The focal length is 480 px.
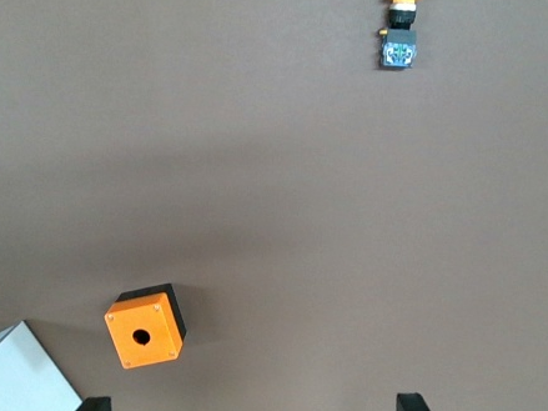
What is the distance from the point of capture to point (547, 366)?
0.66 m

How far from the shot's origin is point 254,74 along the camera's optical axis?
571mm

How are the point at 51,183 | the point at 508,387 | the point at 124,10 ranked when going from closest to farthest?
the point at 124,10, the point at 51,183, the point at 508,387

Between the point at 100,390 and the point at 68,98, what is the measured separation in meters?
0.40

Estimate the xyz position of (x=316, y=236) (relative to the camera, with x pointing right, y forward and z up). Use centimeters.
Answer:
(5.4, 61.7, -4.0)

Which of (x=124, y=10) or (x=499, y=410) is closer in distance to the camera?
(x=124, y=10)

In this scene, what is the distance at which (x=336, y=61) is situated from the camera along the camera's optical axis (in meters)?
0.56

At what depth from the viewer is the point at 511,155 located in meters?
0.59

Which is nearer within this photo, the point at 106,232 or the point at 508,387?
the point at 106,232

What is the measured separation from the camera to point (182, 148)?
1.947ft

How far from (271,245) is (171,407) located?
288mm

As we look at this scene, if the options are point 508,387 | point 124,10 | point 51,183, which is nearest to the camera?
point 124,10

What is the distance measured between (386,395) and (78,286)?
0.45 meters

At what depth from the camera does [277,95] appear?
576 mm

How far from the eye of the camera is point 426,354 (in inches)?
25.85

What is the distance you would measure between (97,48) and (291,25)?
0.22 m

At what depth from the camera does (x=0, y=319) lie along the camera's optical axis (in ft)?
2.15

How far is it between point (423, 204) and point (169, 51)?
0.36 m

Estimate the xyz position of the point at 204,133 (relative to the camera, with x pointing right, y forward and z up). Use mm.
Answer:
(-84, 589, 87)

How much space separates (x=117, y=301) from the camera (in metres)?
0.63

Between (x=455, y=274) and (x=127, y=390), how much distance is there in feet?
1.58

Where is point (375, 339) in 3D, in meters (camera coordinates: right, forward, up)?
(0.139, 0.652, -0.184)

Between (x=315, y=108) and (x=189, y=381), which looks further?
(x=189, y=381)
